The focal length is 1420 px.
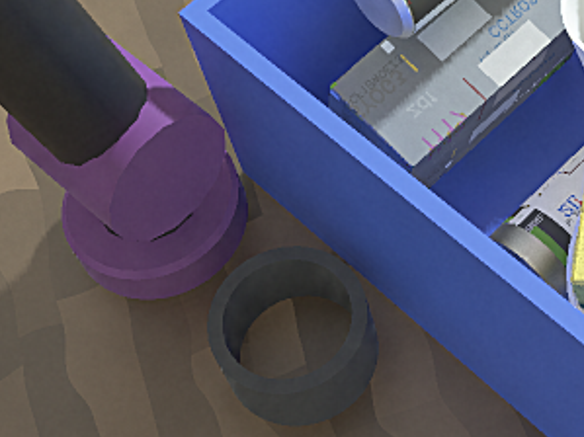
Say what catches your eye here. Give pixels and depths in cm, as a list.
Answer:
- box (461, 65): 82.9 cm

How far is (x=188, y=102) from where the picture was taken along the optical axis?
81.9cm

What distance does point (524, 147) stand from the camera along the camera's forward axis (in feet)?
2.974

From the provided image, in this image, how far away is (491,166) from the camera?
2.966 feet

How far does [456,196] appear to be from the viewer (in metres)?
0.898

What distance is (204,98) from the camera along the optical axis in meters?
0.976

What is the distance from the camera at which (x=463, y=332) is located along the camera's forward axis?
797mm
